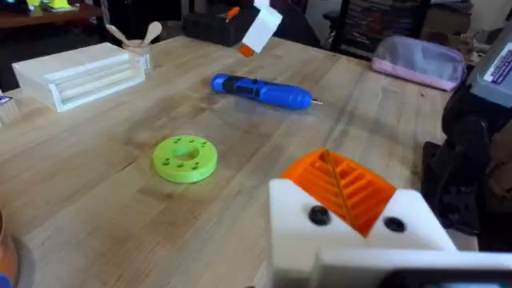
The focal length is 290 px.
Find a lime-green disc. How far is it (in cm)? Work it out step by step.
Location: (186, 153)
Opposite edges: (152, 159), (217, 159)
Apparent size = 217 - 152 = 65 px
Real size ~ 8.7 cm
Depth = focal length * real size / apparent size = 290 * 8.7 / 65 = 38.8 cm
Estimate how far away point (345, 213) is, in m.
0.124
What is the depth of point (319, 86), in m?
0.703
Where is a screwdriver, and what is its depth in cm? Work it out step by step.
Location: (286, 96)
Opposite edges: (211, 81), (322, 103)
Apparent size = sqrt((322 - 211)**2 + (103 - 81)**2) = 113 px
Real size ~ 23.7 cm
Depth = focal length * real size / apparent size = 290 * 23.7 / 113 = 60.8 cm
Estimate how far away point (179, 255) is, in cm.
30.7
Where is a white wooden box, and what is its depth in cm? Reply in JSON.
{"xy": [66, 78], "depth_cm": 49.7}
